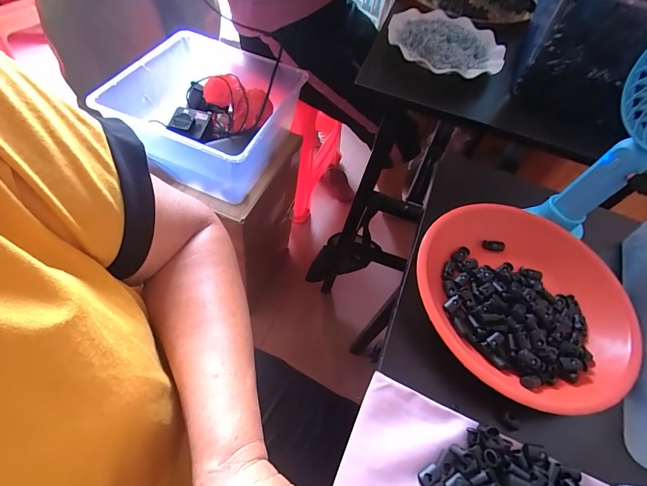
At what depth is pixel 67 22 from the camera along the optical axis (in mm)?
1044

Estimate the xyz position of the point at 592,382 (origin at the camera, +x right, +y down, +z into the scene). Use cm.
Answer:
(21.7, 11.4, 28.3)

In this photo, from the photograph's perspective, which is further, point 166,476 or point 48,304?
point 166,476

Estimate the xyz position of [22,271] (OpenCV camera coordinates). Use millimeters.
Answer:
(-136, 13, 146)

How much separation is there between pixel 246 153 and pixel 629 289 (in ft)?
1.643

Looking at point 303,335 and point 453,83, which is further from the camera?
point 303,335

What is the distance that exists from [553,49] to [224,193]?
0.564 metres

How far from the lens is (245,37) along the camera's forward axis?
83.4 centimetres

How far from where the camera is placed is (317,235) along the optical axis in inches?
53.97

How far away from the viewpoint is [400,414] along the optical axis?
0.852 ft

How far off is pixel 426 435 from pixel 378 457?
4.1 centimetres

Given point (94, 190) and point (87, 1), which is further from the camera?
point (87, 1)

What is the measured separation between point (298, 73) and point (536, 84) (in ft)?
1.410

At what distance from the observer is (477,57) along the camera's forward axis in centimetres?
54.9

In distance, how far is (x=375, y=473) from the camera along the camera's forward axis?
0.235 metres

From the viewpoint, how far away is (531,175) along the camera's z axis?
0.693m

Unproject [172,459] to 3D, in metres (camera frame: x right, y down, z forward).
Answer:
(-0.110, 0.157, 0.236)

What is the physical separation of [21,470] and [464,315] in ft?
1.014

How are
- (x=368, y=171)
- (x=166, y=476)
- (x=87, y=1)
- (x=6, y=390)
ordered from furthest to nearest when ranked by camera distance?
(x=87, y=1) → (x=368, y=171) → (x=166, y=476) → (x=6, y=390)

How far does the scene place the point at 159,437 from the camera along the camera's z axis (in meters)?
0.216

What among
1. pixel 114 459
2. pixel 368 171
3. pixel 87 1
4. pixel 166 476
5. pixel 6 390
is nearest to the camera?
pixel 6 390

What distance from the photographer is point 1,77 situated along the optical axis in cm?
16.3

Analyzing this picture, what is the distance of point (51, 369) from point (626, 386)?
385 millimetres
